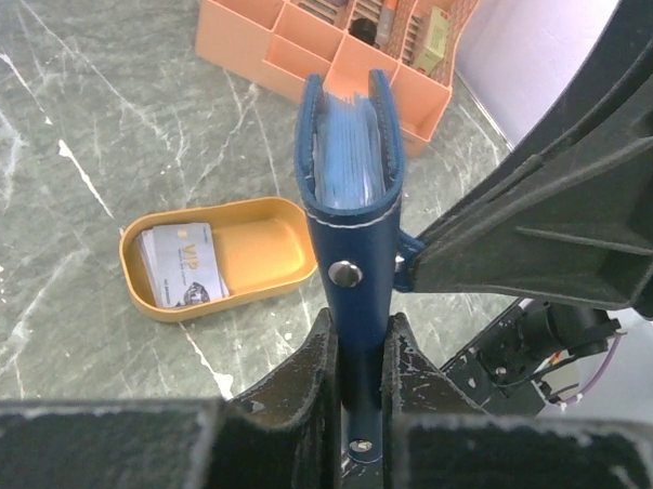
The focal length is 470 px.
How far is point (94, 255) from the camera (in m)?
0.448
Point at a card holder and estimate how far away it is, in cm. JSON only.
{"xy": [353, 216], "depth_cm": 8.4}
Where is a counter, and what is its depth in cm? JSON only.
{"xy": [42, 162], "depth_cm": 45.9}
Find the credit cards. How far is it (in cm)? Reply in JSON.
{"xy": [185, 264], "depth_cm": 45.7}
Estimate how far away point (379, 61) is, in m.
0.623
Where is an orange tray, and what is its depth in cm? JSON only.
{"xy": [264, 245], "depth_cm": 52.8}
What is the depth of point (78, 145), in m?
0.481
